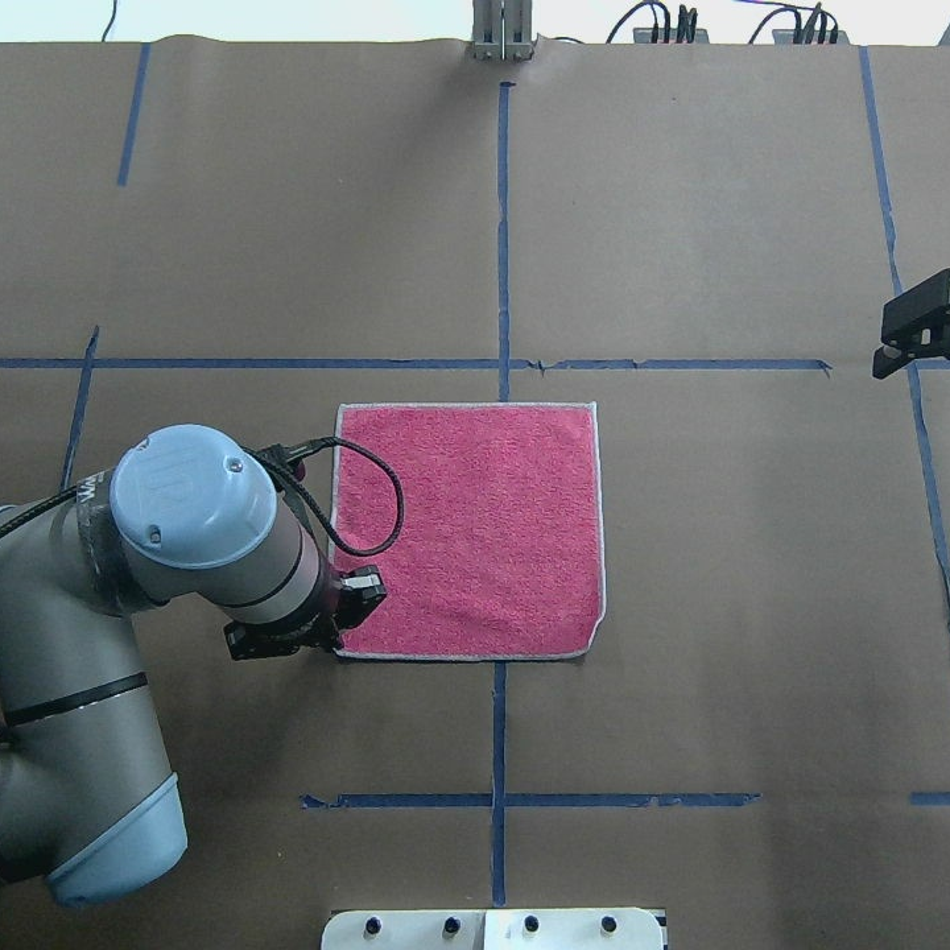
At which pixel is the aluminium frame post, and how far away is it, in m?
(502, 31), 0.992 m
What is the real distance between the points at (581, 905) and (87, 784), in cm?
40.1
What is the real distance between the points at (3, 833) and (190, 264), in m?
0.610
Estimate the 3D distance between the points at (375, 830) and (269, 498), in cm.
35.4
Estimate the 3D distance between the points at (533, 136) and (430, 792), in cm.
67.2
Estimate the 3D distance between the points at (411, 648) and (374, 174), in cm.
50.3
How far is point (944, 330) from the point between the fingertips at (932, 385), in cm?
7.6
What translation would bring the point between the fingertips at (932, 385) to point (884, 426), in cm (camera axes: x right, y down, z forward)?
5.2, 1.8, 22.0
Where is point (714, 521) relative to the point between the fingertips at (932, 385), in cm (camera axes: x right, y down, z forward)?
-11.9, 10.7, 18.0
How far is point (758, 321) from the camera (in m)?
0.916
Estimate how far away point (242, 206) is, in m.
0.958
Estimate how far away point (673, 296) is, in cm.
93.0
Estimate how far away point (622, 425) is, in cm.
87.6
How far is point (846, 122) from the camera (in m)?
1.007
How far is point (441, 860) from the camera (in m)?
0.738
